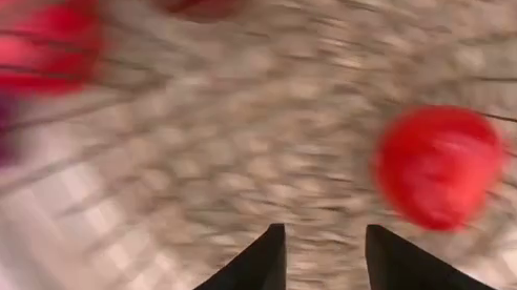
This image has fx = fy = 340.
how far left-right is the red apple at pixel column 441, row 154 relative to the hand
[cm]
Right: 7.3 cm
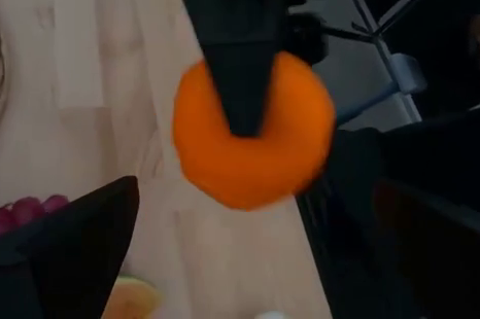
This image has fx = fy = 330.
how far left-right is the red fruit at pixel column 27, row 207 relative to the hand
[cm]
Left: 15.6 cm
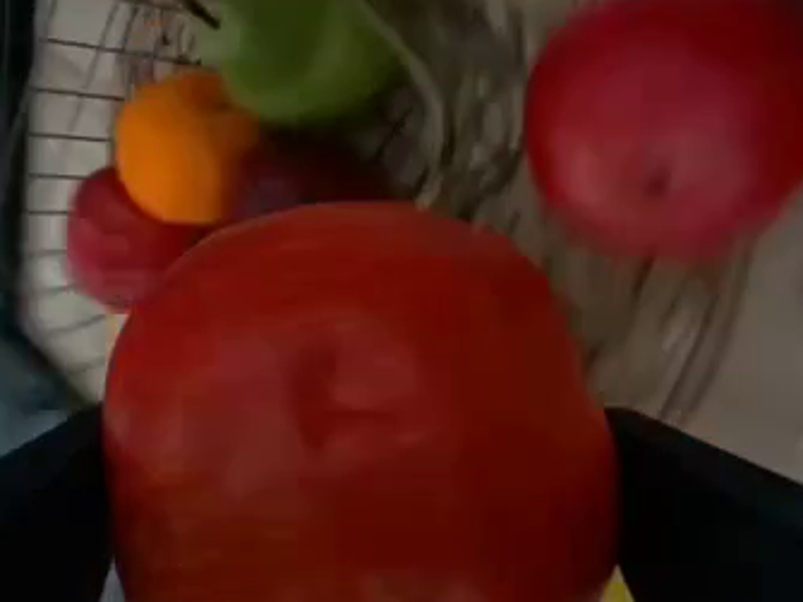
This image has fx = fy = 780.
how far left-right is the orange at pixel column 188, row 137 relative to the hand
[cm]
Left: 6.2 cm
